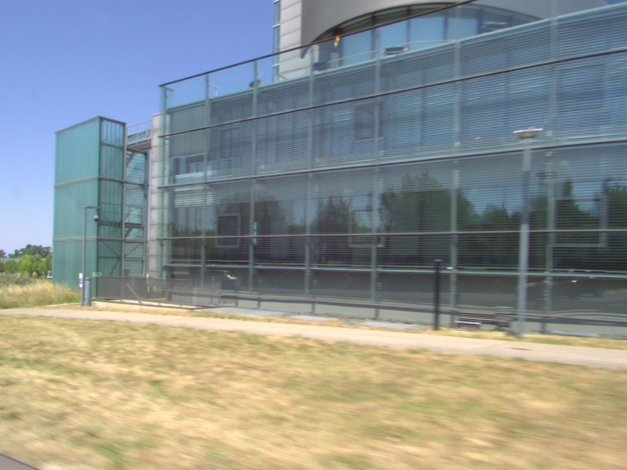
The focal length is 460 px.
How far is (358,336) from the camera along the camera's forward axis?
34.2 ft

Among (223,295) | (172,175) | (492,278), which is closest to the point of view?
(492,278)

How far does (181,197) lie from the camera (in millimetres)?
20737

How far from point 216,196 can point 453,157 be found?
10.1 meters

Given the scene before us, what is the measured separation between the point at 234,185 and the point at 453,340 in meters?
11.8

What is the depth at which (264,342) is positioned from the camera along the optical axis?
29.0 feet

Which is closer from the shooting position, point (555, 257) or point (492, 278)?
point (555, 257)

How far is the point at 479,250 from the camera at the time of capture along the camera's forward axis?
1342 centimetres

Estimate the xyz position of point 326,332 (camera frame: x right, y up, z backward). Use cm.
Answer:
(31, -229, -1118)

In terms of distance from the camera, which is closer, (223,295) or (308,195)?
(308,195)

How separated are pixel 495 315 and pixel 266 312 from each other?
7.17 meters

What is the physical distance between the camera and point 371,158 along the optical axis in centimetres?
1571

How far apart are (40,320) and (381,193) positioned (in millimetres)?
10886

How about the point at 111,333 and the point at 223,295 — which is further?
the point at 223,295

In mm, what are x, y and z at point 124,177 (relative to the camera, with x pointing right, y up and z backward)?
(-11590, 3355, -28229)

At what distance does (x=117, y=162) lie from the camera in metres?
27.9

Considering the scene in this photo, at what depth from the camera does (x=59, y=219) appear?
30136mm

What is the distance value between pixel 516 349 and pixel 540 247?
17.8ft

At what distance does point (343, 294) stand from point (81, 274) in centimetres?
1544

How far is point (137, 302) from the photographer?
18260 mm

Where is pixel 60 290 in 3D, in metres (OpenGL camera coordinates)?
(-14.47, -3.02, -25.85)

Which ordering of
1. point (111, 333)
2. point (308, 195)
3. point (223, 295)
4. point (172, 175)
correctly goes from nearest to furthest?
point (111, 333) → point (308, 195) → point (223, 295) → point (172, 175)

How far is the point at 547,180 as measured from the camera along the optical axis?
13.3 meters
